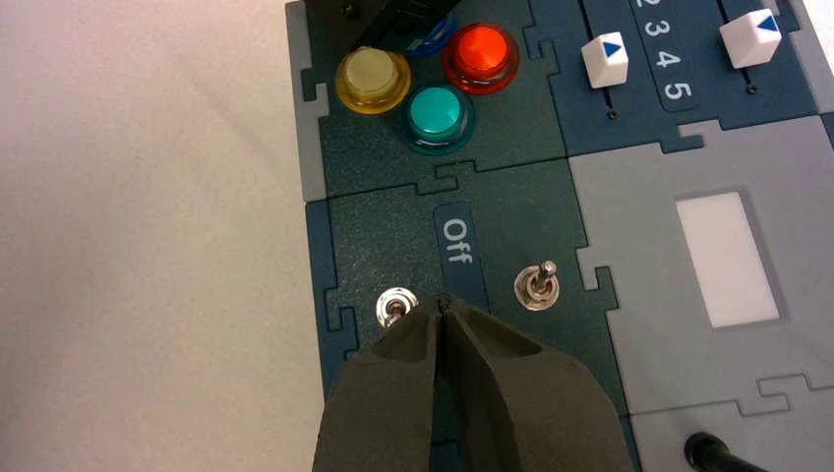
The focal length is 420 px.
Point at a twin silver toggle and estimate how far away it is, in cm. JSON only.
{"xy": [538, 285], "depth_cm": 15.4}
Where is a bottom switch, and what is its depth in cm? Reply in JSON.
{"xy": [394, 306], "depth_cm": 16.3}
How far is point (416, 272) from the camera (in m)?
0.17
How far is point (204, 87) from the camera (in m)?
0.29
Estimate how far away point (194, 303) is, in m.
0.26
